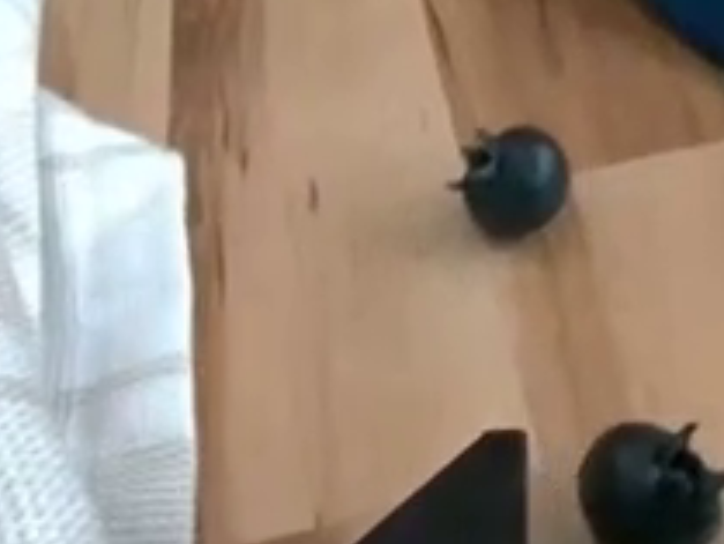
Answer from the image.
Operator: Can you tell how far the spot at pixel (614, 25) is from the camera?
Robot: The depth is 0.185 meters.
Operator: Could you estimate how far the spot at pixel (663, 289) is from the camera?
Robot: The camera is 0.142 meters from the spot at pixel (663, 289).
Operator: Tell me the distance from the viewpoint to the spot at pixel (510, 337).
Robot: 0.141 meters, roughly.
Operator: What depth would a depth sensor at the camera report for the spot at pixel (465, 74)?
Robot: It's about 0.183 meters away.
